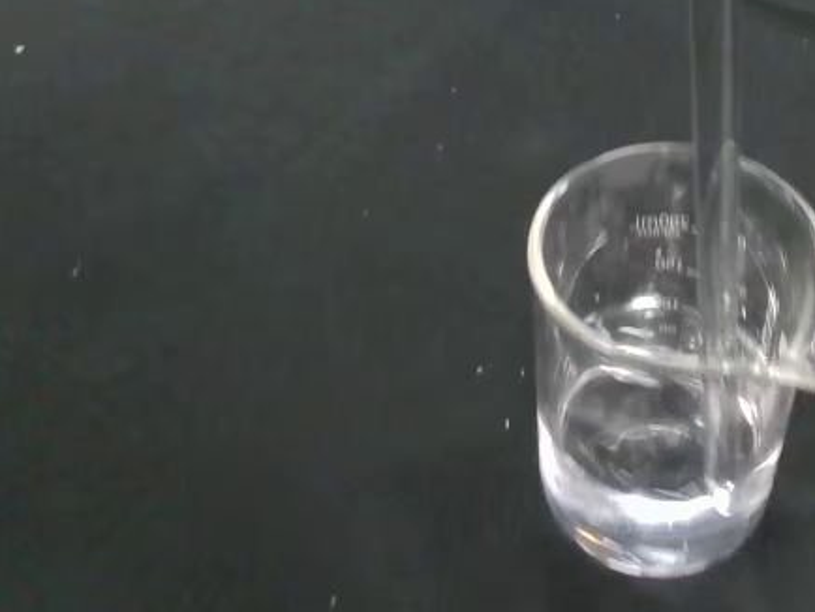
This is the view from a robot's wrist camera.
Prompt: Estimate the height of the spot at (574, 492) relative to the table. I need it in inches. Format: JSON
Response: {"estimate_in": 0.9}

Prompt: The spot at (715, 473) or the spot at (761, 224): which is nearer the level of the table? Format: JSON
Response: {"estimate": "spot at (715, 473)"}

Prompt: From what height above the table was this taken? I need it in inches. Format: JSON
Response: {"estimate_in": 11.5}

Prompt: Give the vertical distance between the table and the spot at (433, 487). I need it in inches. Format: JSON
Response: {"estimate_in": 0.0}

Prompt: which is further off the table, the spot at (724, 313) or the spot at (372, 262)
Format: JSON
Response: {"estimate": "spot at (724, 313)"}

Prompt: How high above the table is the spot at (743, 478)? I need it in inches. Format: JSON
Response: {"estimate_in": 1.2}

